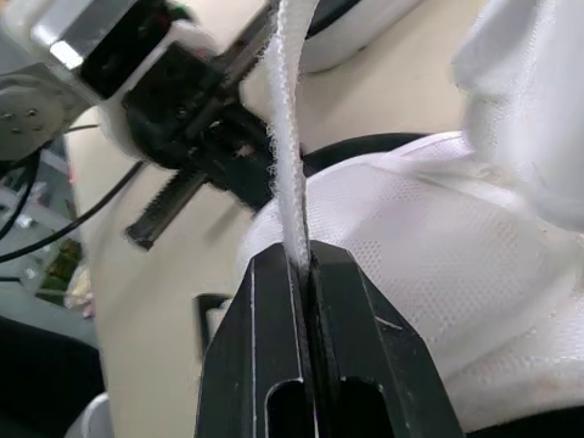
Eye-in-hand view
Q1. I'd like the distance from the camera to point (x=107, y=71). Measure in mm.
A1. 169 millimetres

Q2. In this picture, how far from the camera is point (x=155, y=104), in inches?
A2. 7 inches

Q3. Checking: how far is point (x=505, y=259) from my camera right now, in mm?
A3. 105 millimetres

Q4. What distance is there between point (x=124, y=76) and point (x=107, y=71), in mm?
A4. 9 millimetres

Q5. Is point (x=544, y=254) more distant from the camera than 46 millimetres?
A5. yes

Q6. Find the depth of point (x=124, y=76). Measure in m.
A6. 0.18 metres

